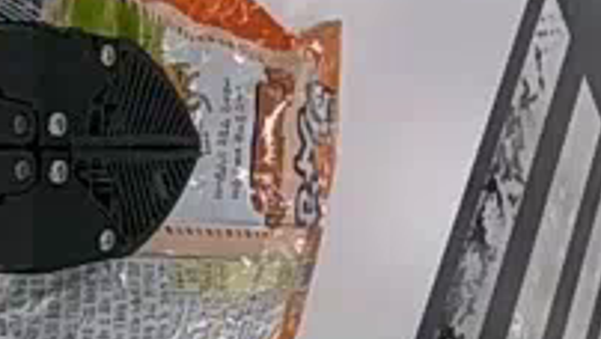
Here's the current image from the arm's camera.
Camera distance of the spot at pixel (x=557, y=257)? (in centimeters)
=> Close to 319.5 centimeters.
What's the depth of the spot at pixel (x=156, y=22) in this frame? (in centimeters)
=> 25.3 centimeters or so.
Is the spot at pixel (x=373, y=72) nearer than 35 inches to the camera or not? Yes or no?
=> Yes
